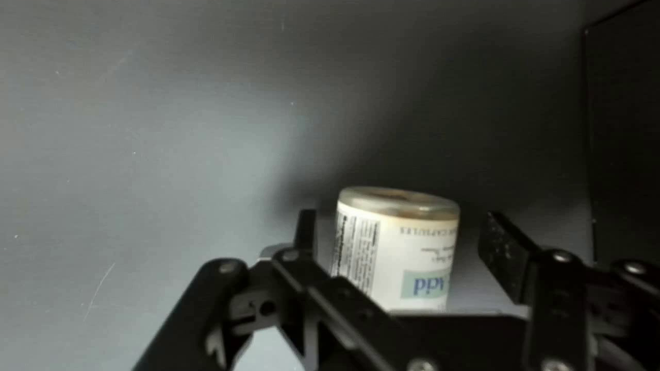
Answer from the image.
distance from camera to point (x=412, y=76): 17.6 cm
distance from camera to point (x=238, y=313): 10.9 cm
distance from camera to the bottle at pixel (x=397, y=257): 13.5 cm
